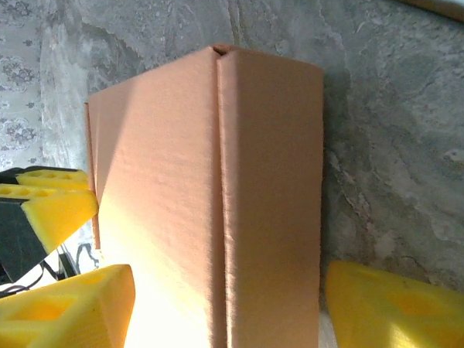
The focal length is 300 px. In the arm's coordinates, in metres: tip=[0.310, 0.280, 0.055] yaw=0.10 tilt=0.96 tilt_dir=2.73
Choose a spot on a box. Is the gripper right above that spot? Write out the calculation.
Box: pixel (206, 143)
Spot straight below the gripper: (230, 277)
Gap right in the picture ~ 0.005 m (measured parallel to the ground, though from here the point appears left of the landing spot)
Gap up in the picture ~ 0.041 m
Picture right, in the arm's axes = (cos(yaw), sin(yaw)) = (cos(0.10), sin(0.10)) = (0.995, 0.100)
Picture up, in the arm's axes = (-sin(yaw), cos(yaw)) = (-0.100, 0.995)
Move = gap right * picture right + gap up * picture up = 0.005 * (0.995, 0.100) + 0.041 * (-0.100, 0.995) = (0.001, 0.041) m
New position = tip + move = (0.310, 0.280) + (0.001, 0.041) = (0.311, 0.321) m
Distance to move = sqrt(0.001**2 + 0.041**2) = 0.041 m
Lined up (within 0.02 m)? 0.041 >= 0.02, so no
